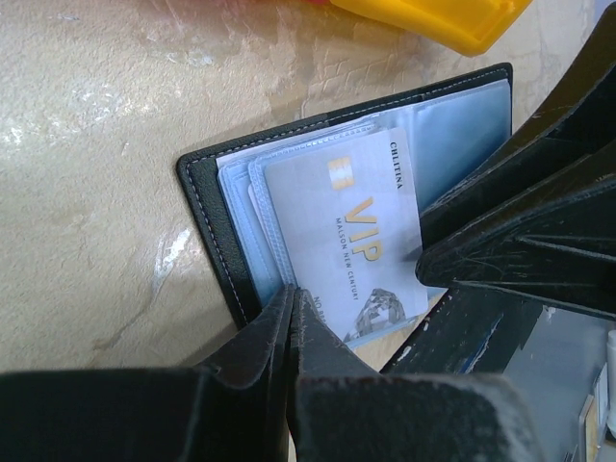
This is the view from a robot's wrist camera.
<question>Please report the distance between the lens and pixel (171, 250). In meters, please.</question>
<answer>0.124 meters</answer>
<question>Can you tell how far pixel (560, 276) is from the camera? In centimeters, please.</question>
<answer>13.8 centimeters</answer>
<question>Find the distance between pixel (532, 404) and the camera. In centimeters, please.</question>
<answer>38.0 centimeters</answer>
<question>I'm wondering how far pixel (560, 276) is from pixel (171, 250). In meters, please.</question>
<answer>0.140 meters</answer>
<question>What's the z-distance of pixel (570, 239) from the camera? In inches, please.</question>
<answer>5.0 inches</answer>
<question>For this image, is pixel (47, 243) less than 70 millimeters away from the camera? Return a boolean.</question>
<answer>false</answer>
